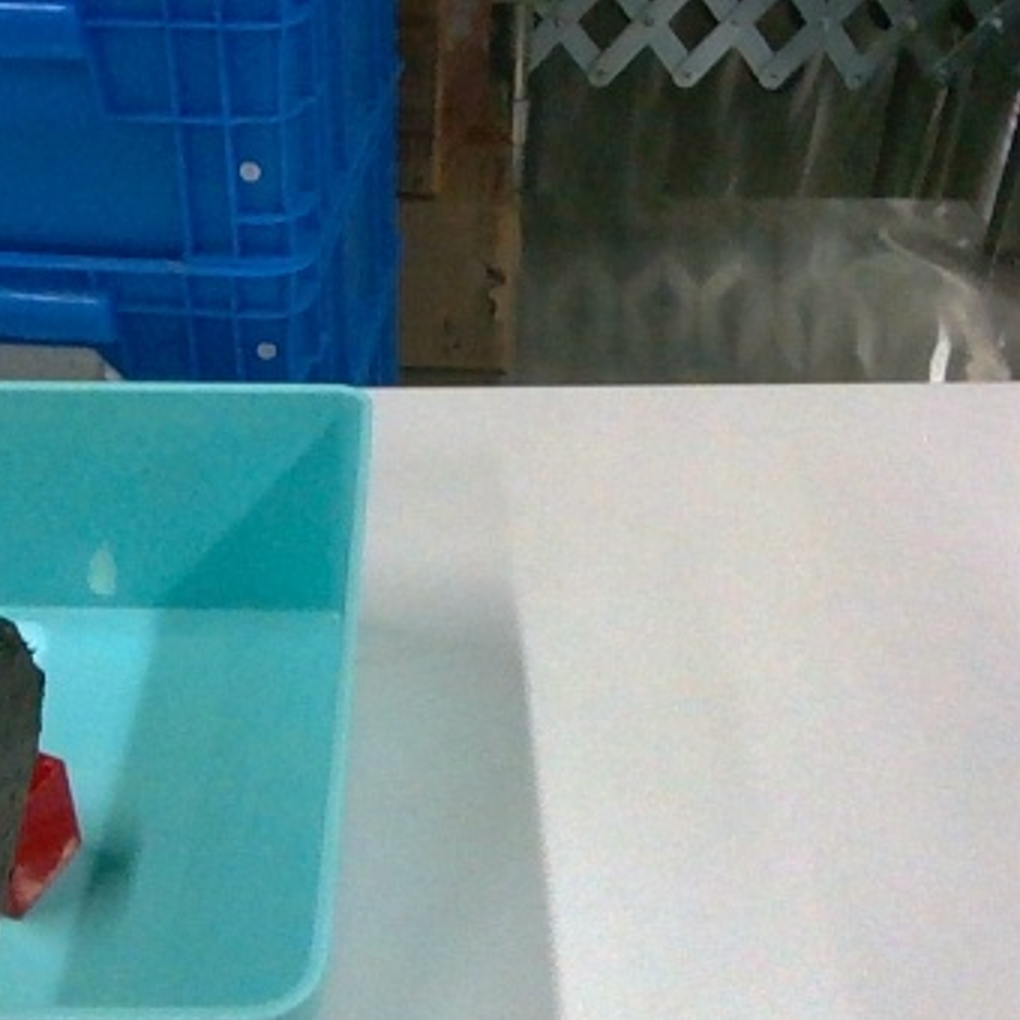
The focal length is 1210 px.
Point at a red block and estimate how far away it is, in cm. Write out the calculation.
Position in the image: (49, 835)
Opposite edges: (34, 907), (65, 769)
Span in pixels = √((65 − 34)² + (907 − 769)²) = 141 px
True span ≈ 4.3 cm
Distance = focal length × true span ÷ span in pixels = 1210 × 4.3 ÷ 141 = 36.9 cm
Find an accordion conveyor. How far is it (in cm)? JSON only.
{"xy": [736, 25], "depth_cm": 151.2}
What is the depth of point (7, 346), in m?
0.70
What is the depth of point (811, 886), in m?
0.38
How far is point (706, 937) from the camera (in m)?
0.37
